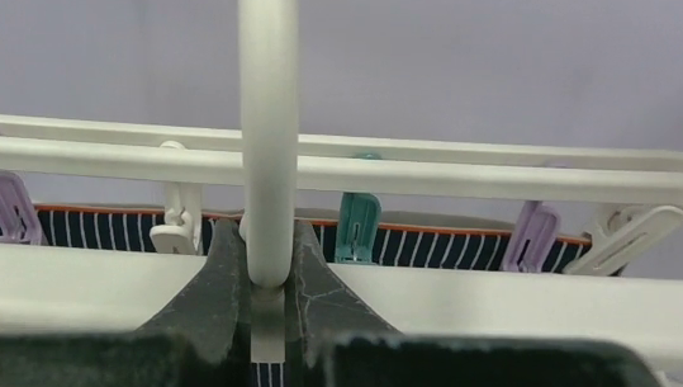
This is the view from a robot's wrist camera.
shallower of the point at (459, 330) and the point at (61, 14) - the point at (459, 330)
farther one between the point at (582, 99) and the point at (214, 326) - the point at (582, 99)
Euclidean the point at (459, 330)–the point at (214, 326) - 8.4 cm
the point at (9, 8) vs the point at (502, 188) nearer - the point at (502, 188)
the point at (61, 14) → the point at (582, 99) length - 55.4 cm
